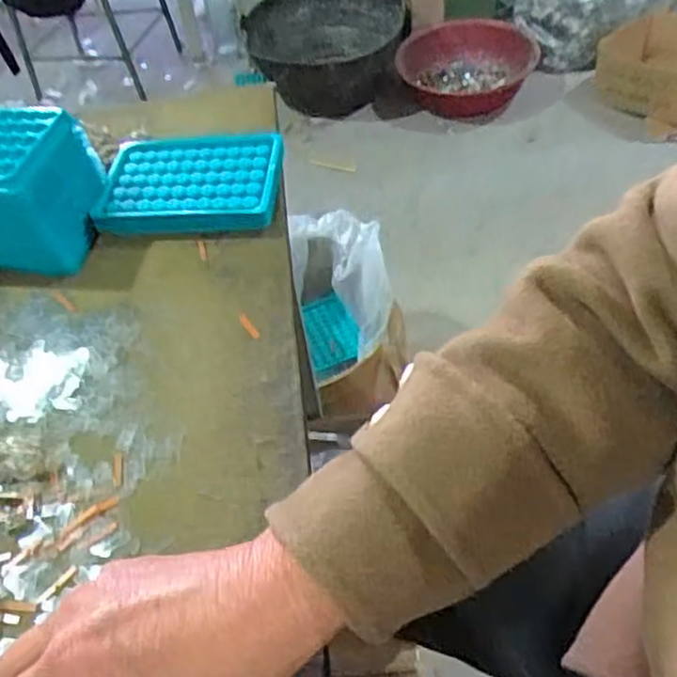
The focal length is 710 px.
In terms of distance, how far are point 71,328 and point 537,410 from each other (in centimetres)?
31.1

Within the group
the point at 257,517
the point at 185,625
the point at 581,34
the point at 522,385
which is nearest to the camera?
the point at 185,625

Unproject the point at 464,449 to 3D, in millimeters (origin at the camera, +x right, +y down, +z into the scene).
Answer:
(48, 42, 271)

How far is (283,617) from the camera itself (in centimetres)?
25.5

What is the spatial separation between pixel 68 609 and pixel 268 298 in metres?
0.249

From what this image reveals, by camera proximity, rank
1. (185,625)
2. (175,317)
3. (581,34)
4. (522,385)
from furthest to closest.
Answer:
(581,34) → (175,317) → (522,385) → (185,625)

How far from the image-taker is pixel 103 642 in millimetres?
247

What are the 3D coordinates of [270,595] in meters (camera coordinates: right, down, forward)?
(-0.025, 0.093, 0.257)

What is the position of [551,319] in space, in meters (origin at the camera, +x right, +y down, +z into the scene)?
(0.087, -0.008, 0.291)

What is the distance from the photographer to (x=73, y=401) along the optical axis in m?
0.422

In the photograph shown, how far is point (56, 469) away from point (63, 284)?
15.3 centimetres

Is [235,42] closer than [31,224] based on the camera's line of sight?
No

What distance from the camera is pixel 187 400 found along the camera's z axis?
422 mm

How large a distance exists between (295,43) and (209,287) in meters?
1.835

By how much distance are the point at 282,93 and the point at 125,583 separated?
63.32 inches

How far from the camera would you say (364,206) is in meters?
1.719

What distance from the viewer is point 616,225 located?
0.966ft

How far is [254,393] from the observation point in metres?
0.419

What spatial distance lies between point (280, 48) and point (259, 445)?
1963mm

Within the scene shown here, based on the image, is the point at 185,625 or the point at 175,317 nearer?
the point at 185,625

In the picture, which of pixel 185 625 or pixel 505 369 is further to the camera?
pixel 505 369

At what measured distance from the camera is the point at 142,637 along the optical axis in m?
0.250

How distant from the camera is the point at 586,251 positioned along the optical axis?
0.324 meters
